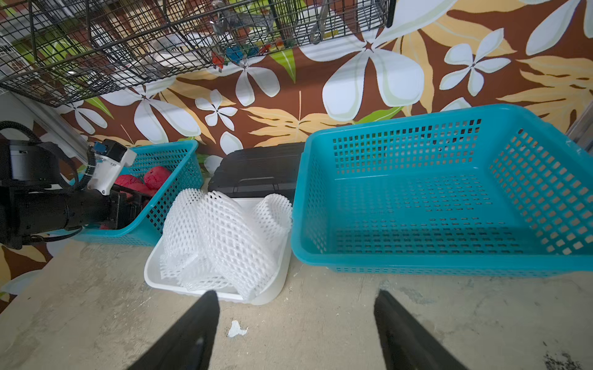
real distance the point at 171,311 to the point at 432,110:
0.591m
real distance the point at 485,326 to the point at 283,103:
0.457m
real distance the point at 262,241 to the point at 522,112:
0.429m
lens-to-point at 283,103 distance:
0.452m
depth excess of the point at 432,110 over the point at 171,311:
0.057m
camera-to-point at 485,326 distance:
0.248m
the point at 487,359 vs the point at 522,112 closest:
the point at 487,359
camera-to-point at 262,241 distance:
0.263m
